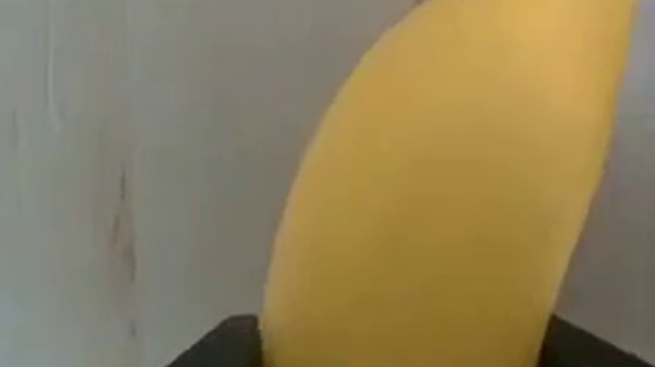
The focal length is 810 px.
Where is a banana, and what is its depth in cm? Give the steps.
Pixel: (451, 166)
Edges: (271, 271), (554, 301)
Apparent size = sqrt((554 - 271)^2 + (301 - 271)^2) = 285 px
Physical size ≈ 3.2 cm
Distance from the camera = focal length * physical size / apparent size = 810 * 3.2 / 285 = 9.1 cm
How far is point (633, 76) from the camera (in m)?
0.108
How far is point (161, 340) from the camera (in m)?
0.125
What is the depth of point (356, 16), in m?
0.112
